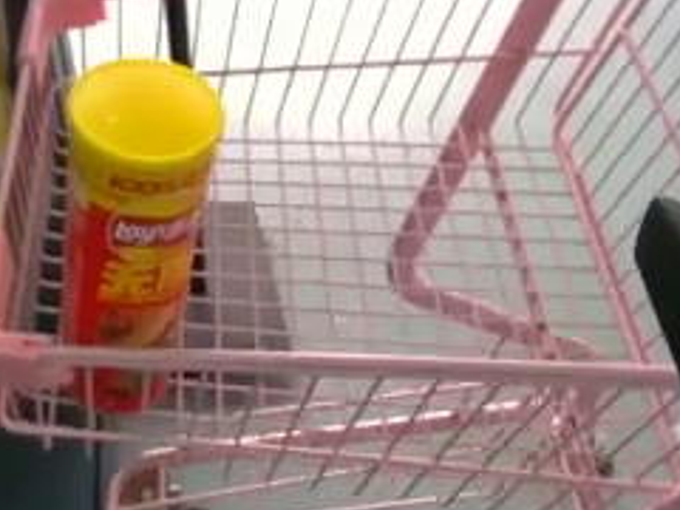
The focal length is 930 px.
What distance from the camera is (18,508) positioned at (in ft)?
3.20

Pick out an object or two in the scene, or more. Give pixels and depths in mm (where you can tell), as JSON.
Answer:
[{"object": "pink cart", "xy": [494, 361]}, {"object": "yellow lid", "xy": [145, 111], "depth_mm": 386}]

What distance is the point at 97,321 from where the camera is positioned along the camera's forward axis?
0.45 m

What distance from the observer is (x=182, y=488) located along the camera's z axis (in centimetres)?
105.3

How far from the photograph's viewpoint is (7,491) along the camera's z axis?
0.98m

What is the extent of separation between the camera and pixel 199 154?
384 mm

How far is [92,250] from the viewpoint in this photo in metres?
0.42

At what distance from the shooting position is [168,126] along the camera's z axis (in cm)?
38.5

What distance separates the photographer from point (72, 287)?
45.1cm
